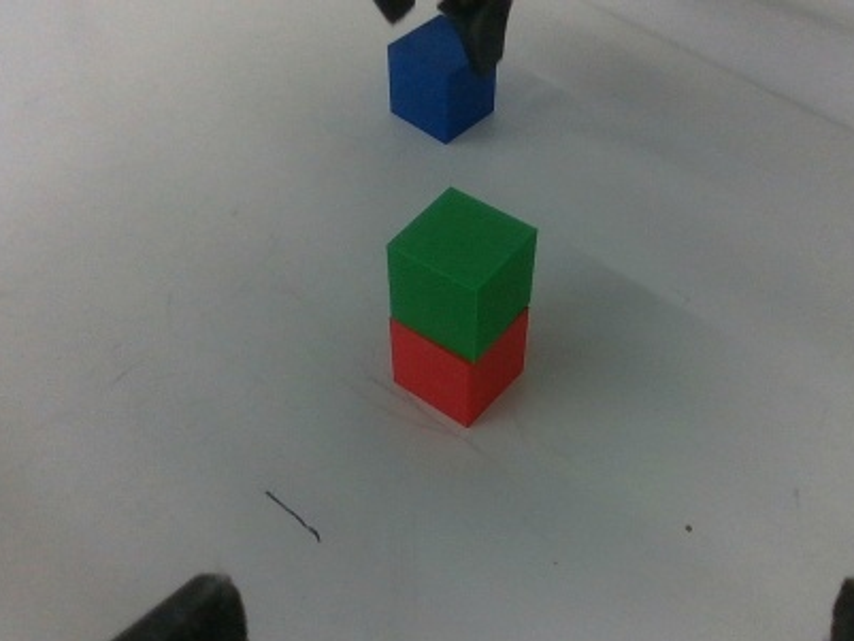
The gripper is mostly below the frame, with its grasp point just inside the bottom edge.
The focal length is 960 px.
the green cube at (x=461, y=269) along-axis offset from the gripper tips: 31.0 centimetres
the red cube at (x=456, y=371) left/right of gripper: Left
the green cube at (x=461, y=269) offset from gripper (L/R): Left by 2.1 centimetres
